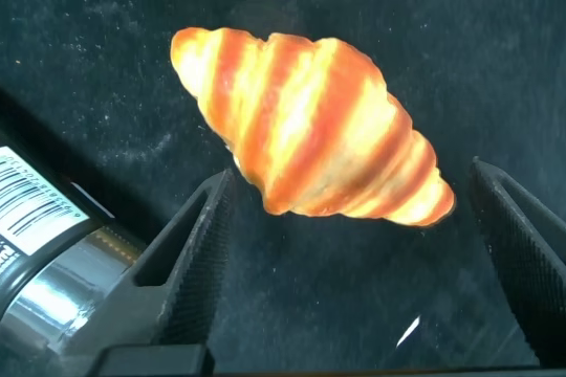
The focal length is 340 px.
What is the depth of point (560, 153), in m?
0.245
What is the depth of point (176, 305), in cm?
7.5
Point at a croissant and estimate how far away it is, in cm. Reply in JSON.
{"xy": [314, 131], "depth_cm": 13.0}
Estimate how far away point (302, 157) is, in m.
0.131
